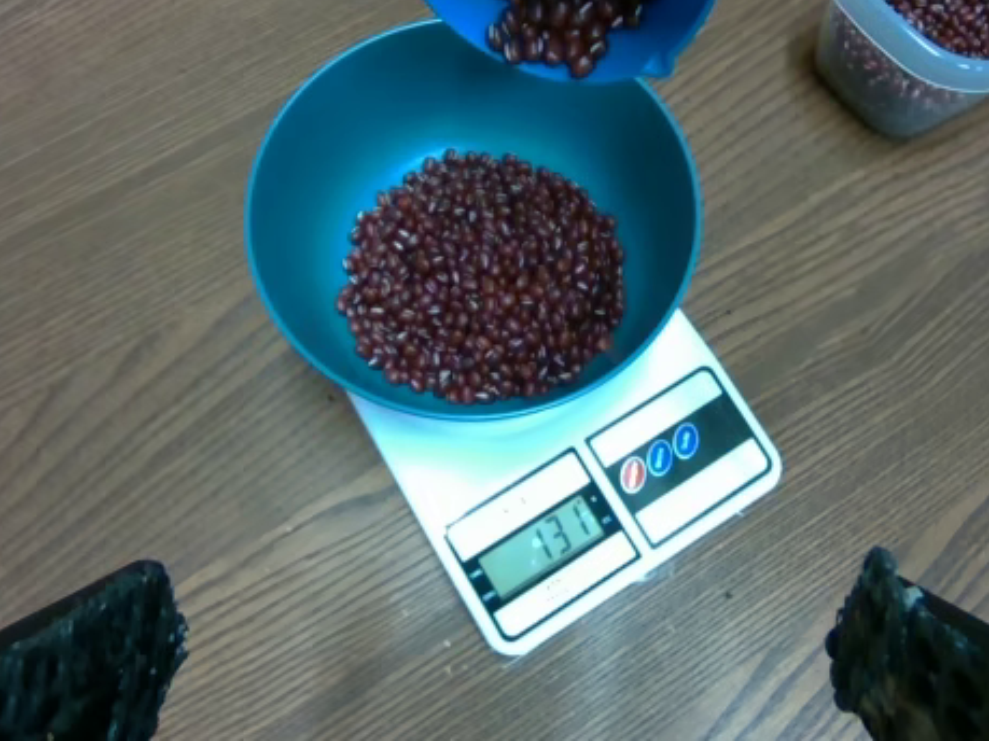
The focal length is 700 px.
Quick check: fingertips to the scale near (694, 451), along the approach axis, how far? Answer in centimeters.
19.5 cm
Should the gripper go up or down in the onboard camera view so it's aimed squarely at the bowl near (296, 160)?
up
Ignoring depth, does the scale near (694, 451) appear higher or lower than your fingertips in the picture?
higher
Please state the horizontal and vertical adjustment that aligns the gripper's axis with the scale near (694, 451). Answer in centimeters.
7.8 cm right and 10.6 cm down
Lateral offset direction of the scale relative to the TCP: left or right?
right
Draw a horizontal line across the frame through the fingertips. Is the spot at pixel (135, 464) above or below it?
above
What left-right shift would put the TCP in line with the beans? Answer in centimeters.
1.6 cm left
